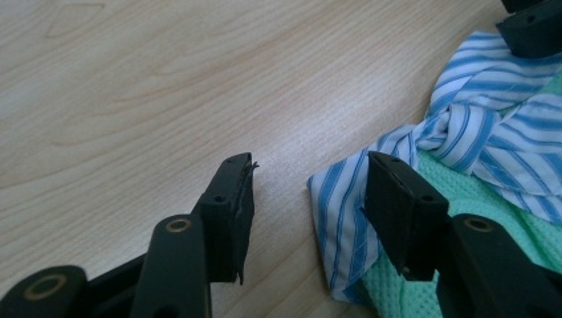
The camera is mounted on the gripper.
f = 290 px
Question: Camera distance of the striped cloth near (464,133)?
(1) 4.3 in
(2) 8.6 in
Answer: (1) 4.3 in

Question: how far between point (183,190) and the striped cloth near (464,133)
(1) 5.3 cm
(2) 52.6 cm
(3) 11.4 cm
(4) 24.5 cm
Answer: (3) 11.4 cm

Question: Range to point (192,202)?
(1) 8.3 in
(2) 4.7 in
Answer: (2) 4.7 in

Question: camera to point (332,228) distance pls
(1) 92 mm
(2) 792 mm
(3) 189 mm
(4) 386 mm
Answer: (1) 92 mm

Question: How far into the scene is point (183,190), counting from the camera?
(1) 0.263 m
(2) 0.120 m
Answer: (2) 0.120 m

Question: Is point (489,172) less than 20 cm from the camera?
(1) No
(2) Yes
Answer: (2) Yes

